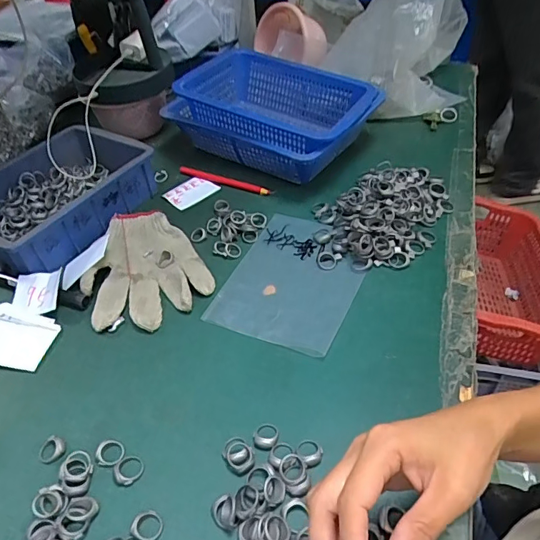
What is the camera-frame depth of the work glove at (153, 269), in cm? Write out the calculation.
Opposite edges: (79, 280), (215, 280)
Actual size across the line of sight ≈ 16.8 cm
Size in the image = 215 - 79 = 136 px
Focal length ≈ 460 px
Distance from the camera = focal length · actual size / size in the image = 460 · 16.8 / 136 = 56.8 cm
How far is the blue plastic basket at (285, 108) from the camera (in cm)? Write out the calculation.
Opposite edges: (176, 80), (354, 140)
Actual size across the line of sight ≈ 29.7 cm
Size in the image = √((354 - 176)² + (140 - 80)²) = 188 px
Distance from the camera = focal length · actual size / size in the image = 460 · 29.7 / 188 = 72.7 cm
